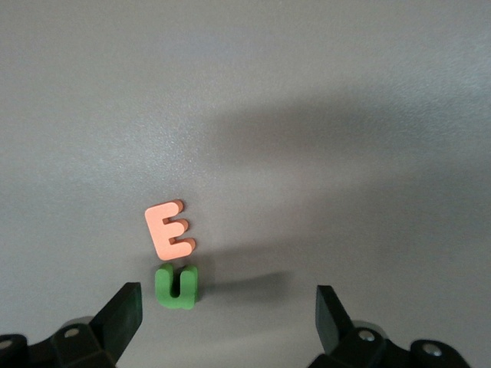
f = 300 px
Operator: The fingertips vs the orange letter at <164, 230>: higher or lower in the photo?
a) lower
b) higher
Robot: a)
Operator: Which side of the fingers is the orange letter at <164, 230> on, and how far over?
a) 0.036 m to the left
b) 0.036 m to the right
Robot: a)
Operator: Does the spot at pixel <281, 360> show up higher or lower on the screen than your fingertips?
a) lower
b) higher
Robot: a)
